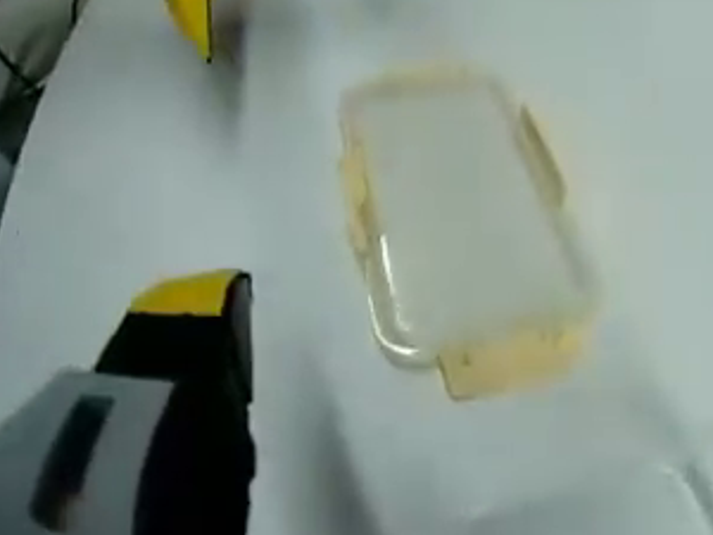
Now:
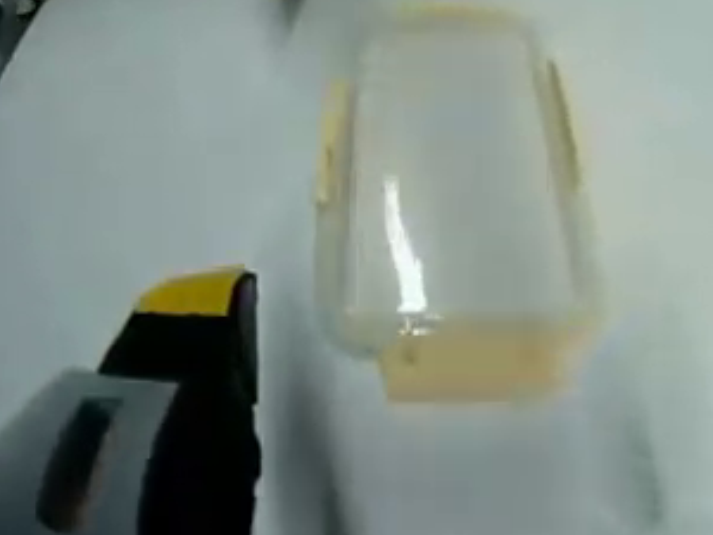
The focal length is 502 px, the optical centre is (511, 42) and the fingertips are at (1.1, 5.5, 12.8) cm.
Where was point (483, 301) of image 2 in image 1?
[499, 306]
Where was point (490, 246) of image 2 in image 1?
[498, 262]
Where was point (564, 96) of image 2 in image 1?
[540, 134]
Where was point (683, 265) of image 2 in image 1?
[663, 252]
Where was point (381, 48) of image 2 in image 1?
[366, 117]
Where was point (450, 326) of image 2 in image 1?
[480, 331]
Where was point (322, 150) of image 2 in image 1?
[350, 207]
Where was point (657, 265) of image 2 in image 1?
[640, 255]
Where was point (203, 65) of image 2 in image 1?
[206, 150]
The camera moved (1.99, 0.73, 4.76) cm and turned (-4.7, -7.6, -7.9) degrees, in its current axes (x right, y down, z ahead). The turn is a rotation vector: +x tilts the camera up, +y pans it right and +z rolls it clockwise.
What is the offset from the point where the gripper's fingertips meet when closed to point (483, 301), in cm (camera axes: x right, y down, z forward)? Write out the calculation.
Same point in image 1: (499, 306)
Lens distortion: significant, but it mostly cancels in the depth
Without the rotation = (499, 306) rotated by (4.7, 7.6, 7.9) degrees = (533, 256)
Disparity in x = 533 - 483 = 50 px
Pixels from centre = 533 - 511 = 22 px
Depth = (focal length * move right - pixels from centre * move ahead) / disparity = (502 * 1.99 - 22 * 4.76) / 50 = (998.98 - 104.72) / 50 = 894.26 / 50 = 17.9 cm
Right of the camera ≈ -1.1 cm
Down from the camera ≈ 10.2 cm
From the fingertips = (right, down, depth) - fingertips = (-1.1, 10.2, 17.9) - (1.1, 5.5, 12.8) = (-2.2, 4.7, 5.1) cm
Between the fingers? no
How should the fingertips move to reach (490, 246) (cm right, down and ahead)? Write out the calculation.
Same point in image 1: (498, 262)
Lens distortion: significant, but it mostly cancels in the depth
Without the rotation = (498, 262) rotated by (4.7, 7.6, 7.9) degrees = (537, 216)
Disparity in x = 537 - 490 = 47 px
Pixels from centre = 537 - 511 = 26 px
Depth = (focal length * move right - pixels from centre * move ahead) / disparity = (502 * 1.99 - 26 * 4.76) / 47 = (998.98 - 123.76) / 47 = 875.22 / 47 = 18.6 cm
Right of the camera ≈ -0.8 cm
Down from the camera ≈ 8.0 cm
From the fingertips = (right, down, depth) - fingertips = (-0.8, 8.0, 18.6) - (1.1, 5.5, 12.8) = (-1.9, 2.5, 5.8) cm
Between the fingers? no
